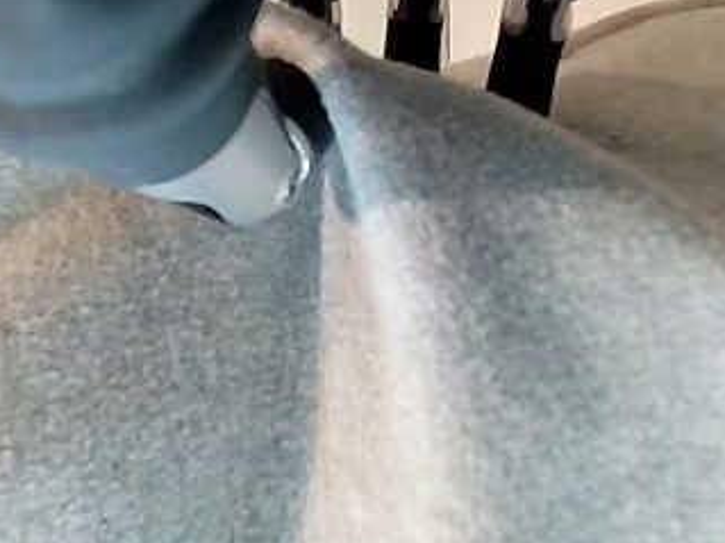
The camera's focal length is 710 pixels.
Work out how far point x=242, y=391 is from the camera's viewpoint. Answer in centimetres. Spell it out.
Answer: Eleven centimetres.
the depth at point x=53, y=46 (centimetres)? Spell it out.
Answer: Six centimetres.
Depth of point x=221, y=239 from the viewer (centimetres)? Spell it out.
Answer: Eleven centimetres.
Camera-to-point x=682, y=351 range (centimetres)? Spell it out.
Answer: Twelve centimetres.
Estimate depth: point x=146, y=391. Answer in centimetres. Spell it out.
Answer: Ten centimetres.
